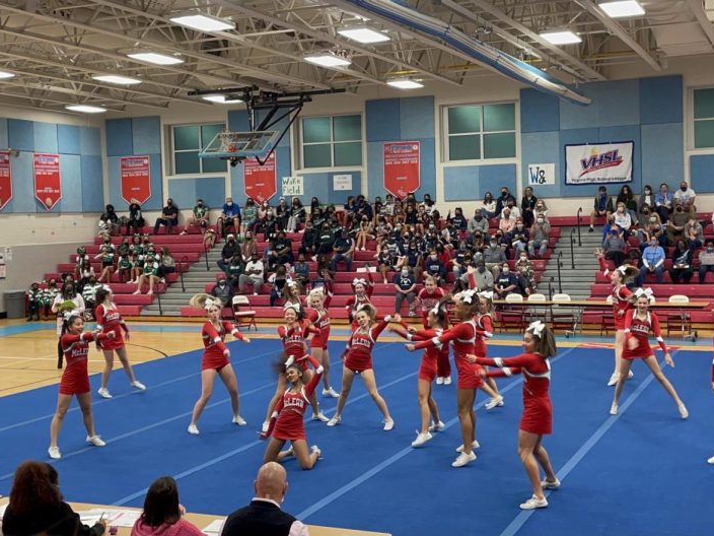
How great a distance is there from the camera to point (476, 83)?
99.5 ft

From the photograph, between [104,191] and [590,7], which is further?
[104,191]

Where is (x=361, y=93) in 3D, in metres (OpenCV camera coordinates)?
(0.17, -6.42, 32.22)

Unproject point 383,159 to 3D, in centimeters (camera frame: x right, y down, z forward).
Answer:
(99, -397, 3206)

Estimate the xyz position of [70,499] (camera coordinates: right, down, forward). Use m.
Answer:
(-3.02, 2.44, 9.21)

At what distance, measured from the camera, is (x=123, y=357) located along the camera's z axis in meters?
15.3

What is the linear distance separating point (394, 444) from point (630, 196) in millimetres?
18985

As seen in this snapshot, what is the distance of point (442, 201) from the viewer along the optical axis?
1237 inches

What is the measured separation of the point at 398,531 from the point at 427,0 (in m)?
16.1

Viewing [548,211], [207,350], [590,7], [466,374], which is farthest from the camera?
[548,211]

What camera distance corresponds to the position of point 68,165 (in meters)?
34.4

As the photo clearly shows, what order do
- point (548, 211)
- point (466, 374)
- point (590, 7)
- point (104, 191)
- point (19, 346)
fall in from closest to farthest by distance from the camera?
point (466, 374) < point (590, 7) < point (19, 346) < point (548, 211) < point (104, 191)

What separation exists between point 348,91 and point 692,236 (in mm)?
13163

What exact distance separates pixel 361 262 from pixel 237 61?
780cm

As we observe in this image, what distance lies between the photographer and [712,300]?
2232 cm

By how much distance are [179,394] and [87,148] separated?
894 inches

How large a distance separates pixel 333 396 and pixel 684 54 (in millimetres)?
16500

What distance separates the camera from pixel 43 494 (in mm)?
5210

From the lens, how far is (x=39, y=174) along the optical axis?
33.0 metres

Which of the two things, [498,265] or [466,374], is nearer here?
[466,374]

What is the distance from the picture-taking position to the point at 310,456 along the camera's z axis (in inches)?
394

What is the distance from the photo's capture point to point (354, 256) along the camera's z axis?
94.4 ft

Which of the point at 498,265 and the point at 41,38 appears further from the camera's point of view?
the point at 498,265
